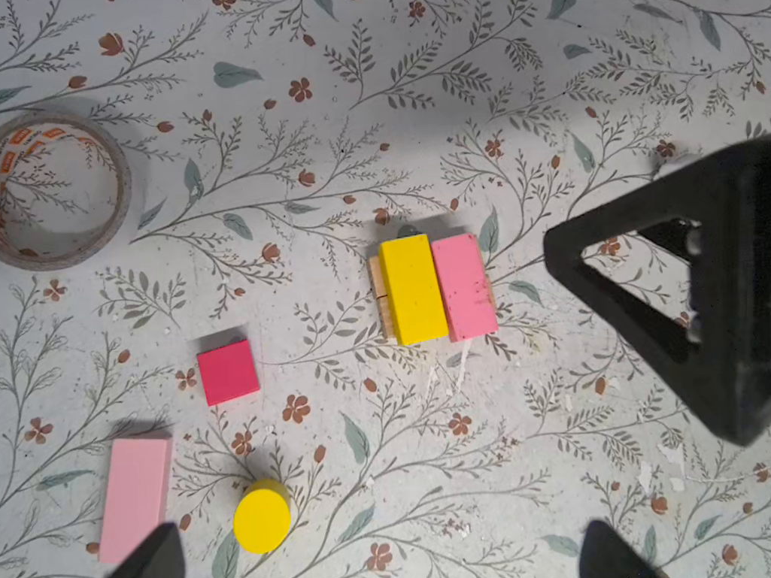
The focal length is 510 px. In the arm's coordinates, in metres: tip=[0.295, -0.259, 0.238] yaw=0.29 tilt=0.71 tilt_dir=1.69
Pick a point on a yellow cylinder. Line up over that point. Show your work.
Yellow cylinder: pixel (262, 514)
Going straight down, the gripper lands at: (323, 443)
Offset right in the image ≈ -0.033 m
Offset up in the image ≈ -0.031 m
Image right, in the arm's axes = (cos(yaw), sin(yaw)) = (cos(0.29), sin(0.29)) = (0.958, 0.286)
Image up, in the arm's axes = (-sin(yaw), cos(yaw)) = (-0.286, 0.958)
Move = offset right × image right + offset up × image up = -0.033 × (0.958, 0.286) + (-0.031) × (-0.286, 0.958) = (-0.023, -0.039) m
Target = tip + move = (0.295, -0.259) + (-0.023, -0.039) = (0.272, -0.298) m
Distance to move = √((-0.023)² + (-0.039)²) = 0.045 m
Lined up before the move (within 0.02 m)? 0.045 ≥ 0.02, so no
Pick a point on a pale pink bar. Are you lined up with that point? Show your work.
Pale pink bar: pixel (136, 492)
Going straight down, the gripper lands at: (323, 443)
Offset right in the image ≈ -0.102 m
Offset up in the image ≈ -0.021 m
Image right, in the arm's axes = (cos(yaw), sin(yaw)) = (cos(0.29), sin(0.29)) = (0.958, 0.286)
Image up, in the arm's axes = (-sin(yaw), cos(yaw)) = (-0.286, 0.958)
Move = offset right × image right + offset up × image up = -0.102 × (0.958, 0.286) + (-0.021) × (-0.286, 0.958) = (-0.092, -0.049) m
Target = tip + move = (0.295, -0.259) + (-0.092, -0.049) = (0.203, -0.308) m
Distance to move = √((-0.092)² + (-0.049)²) = 0.104 m
Lined up (within 0.02 m)? 0.104 ≥ 0.02, so no
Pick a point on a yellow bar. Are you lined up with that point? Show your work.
Yellow bar: pixel (412, 285)
Going straight down, the gripper lands at: (323, 443)
Offset right in the image ≈ 0.051 m
Offset up in the image ≈ 0.087 m
Image right, in the arm's axes = (cos(yaw), sin(yaw)) = (cos(0.29), sin(0.29)) = (0.958, 0.286)
Image up, in the arm's axes = (-sin(yaw), cos(yaw)) = (-0.286, 0.958)
Move = offset right × image right + offset up × image up = 0.051 × (0.958, 0.286) + 0.087 × (-0.286, 0.958) = (0.024, 0.098) m
Target = tip + move = (0.295, -0.259) + (0.024, 0.098) = (0.319, -0.161) m
Distance to move = √(0.024² + 0.098²) = 0.101 m
Lined up (within 0.02 m)? 0.101 ≥ 0.02, so no
